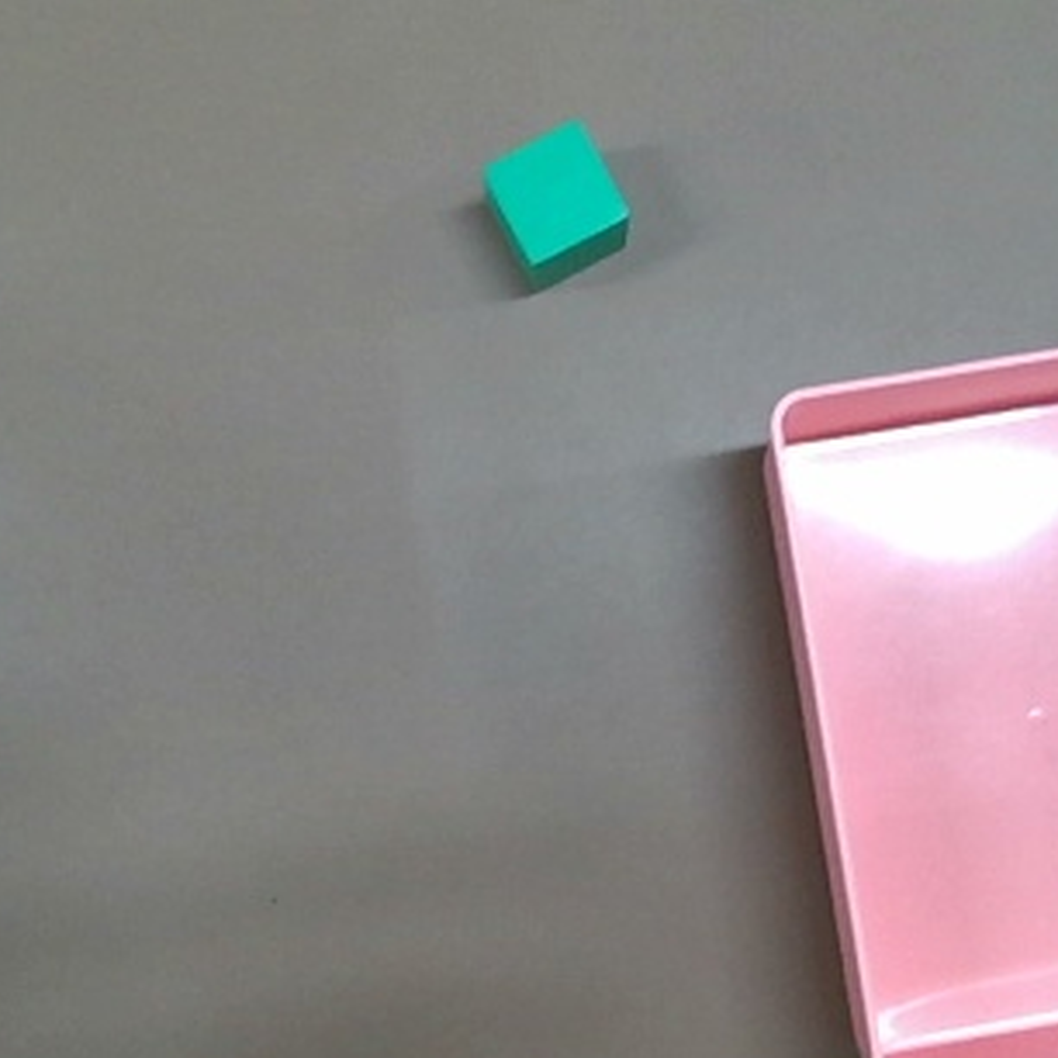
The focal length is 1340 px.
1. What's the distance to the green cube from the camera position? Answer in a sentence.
The image puts the green cube at a depth of 58.8 cm.
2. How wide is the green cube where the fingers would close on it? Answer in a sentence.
The span of the green cube from edge to edge is 5.0 cm.
